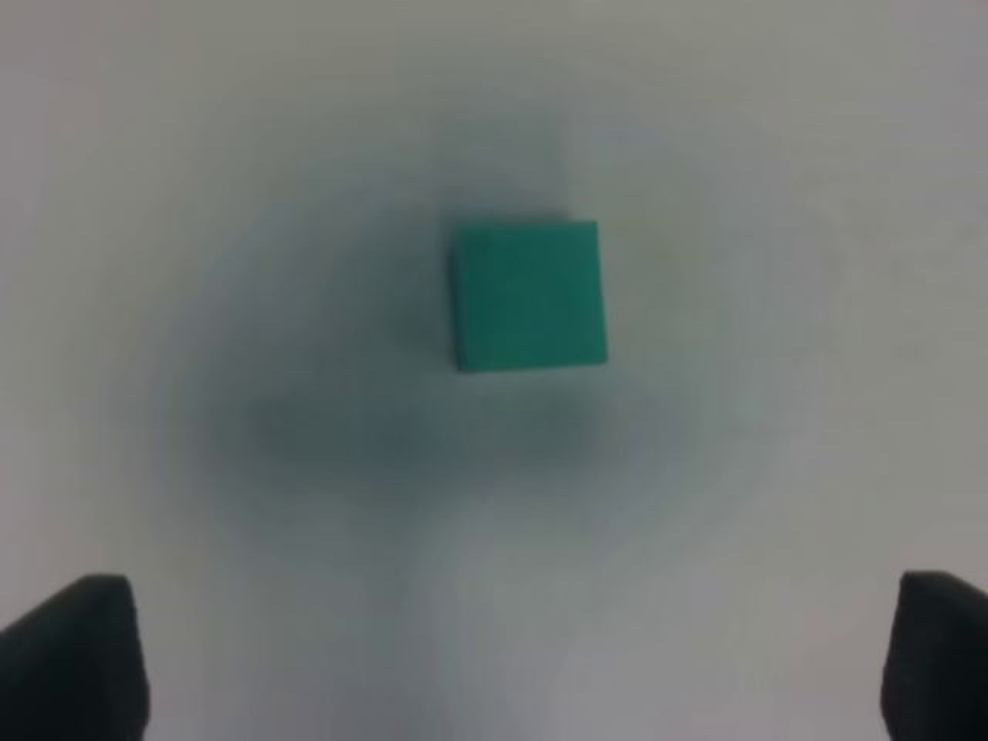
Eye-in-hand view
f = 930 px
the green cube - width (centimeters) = 4
